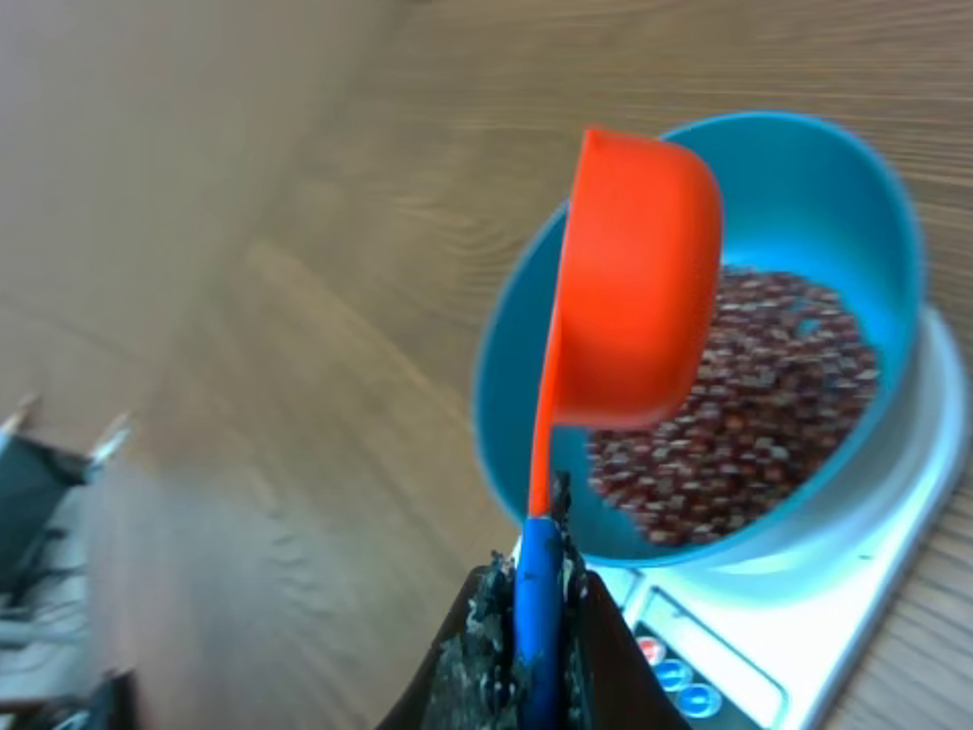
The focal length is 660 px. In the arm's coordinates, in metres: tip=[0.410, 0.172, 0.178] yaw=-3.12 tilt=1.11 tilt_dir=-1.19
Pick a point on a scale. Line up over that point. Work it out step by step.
Scale: pixel (753, 629)
Going straight down, the gripper lands at: (875, 707)
Offset right in the image: about -0.031 m
Offset up in the image: about 0.026 m
Image right, in the arm's axes = (cos(yaw), sin(yaw)) = (cos(-3.12), sin(-3.12)) = (-1.000, -0.022)
Image up, in the arm's axes = (-sin(yaw), cos(yaw)) = (0.022, -1.000)
Move = offset right * image right + offset up * image up = -0.031 * (-1.000, -0.022) + 0.026 * (0.022, -1.000) = (0.032, -0.025) m
Target = tip + move = (0.410, 0.172) + (0.032, -0.025) = (0.442, 0.147) m
Distance to move = sqrt(0.032^2 + (-0.025)^2) = 0.041 m
Lined up to begin with (within 0.02 m)? 0.041 >= 0.02, so no
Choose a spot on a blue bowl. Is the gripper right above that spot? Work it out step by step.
Blue bowl: pixel (819, 224)
Going straight down, the gripper lands at: (875, 707)
Offset right in the image: about 0.032 m, after correcting for the viewing angle (in raw pixels, the point is left of the landing spot)
Offset up in the image: about 0.159 m
Image right, in the arm's axes = (cos(yaw), sin(yaw)) = (cos(-3.12), sin(-3.12)) = (-1.000, -0.022)
Image up, in the arm's axes = (-sin(yaw), cos(yaw)) = (0.022, -1.000)
Move = offset right * image right + offset up * image up = 0.032 * (-1.000, -0.022) + 0.159 * (0.022, -1.000) = (-0.029, -0.160) m
Target = tip + move = (0.410, 0.172) + (-0.029, -0.160) = (0.381, 0.012) m
Distance to move = sqrt((-0.029)^2 + (-0.160)^2) = 0.163 m
Lined up (within 0.02 m)? 0.163 >= 0.02, so no
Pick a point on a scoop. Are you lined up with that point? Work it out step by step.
Scoop: pixel (645, 226)
Going straight down, the gripper lands at: (875, 707)
Offset right in the image: about 0.017 m, after correcting for the viewing angle (in raw pixels, the point is left of the landing spot)
Offset up in the image: about 0.068 m
Image right, in the arm's axes = (cos(yaw), sin(yaw)) = (cos(-3.12), sin(-3.12)) = (-1.000, -0.022)
Image up, in the arm's axes = (-sin(yaw), cos(yaw)) = (0.022, -1.000)
Move = offset right * image right + offset up * image up = 0.017 * (-1.000, -0.022) + 0.068 * (0.022, -1.000) = (-0.016, -0.068) m
Target = tip + move = (0.410, 0.172) + (-0.016, -0.068) = (0.394, 0.104) m
Distance to move = sqrt((-0.016)^2 + (-0.068)^2) = 0.070 m
Lined up (within 0.02 m)? 0.070 >= 0.02, so no
